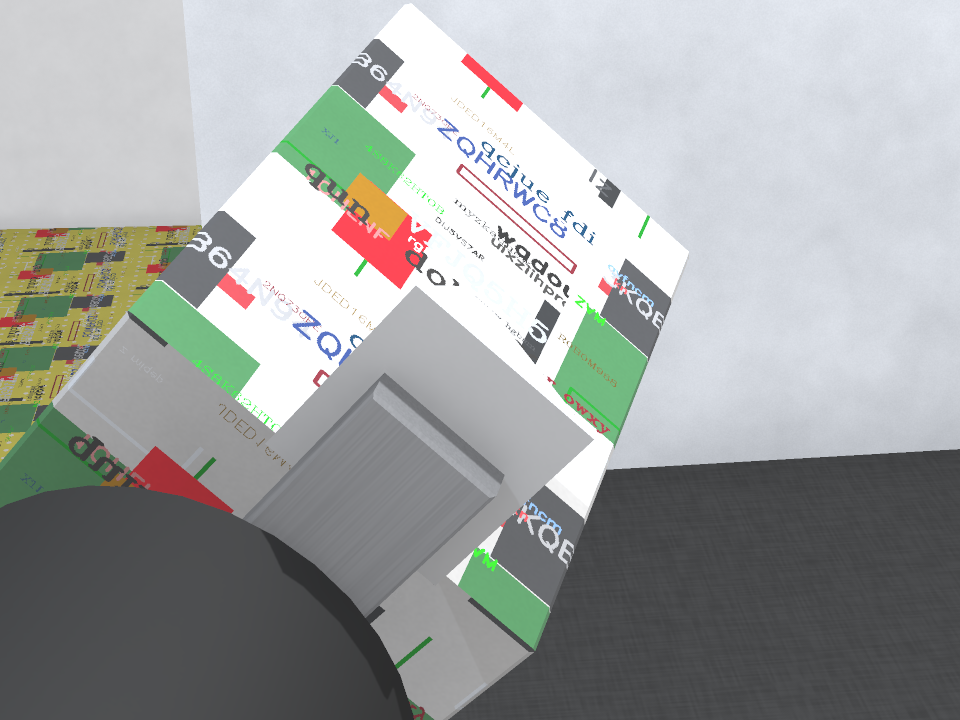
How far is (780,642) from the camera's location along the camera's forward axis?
0.735 metres

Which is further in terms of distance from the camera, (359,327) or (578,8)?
(578,8)

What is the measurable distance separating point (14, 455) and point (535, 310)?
9.3cm

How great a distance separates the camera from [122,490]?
8.68 inches

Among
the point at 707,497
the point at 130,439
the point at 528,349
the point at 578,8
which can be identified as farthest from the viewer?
the point at 707,497

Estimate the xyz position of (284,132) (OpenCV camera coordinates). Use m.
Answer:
(-0.086, -0.101, 0.801)

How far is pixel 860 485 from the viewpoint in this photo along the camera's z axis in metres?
0.861

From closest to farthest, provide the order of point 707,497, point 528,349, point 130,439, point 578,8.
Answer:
point 130,439
point 528,349
point 578,8
point 707,497

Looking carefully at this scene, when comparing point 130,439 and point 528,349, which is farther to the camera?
point 528,349

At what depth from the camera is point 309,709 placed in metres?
0.204

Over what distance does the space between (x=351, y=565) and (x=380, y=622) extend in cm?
4.6

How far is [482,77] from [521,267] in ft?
0.168

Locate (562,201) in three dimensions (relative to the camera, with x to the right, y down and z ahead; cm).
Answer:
(1.6, -3.0, 34.2)

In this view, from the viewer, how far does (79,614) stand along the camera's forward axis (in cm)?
19.7

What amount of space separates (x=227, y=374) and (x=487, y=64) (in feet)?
1.843

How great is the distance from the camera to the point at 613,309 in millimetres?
330

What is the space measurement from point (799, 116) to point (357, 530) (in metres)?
0.636

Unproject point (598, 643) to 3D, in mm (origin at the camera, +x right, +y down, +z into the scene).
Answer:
(48, 115, 737)

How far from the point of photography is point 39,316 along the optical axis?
2.914m

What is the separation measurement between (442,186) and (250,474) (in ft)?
0.267

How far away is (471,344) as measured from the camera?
0.691 feet

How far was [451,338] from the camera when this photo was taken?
0.211 metres
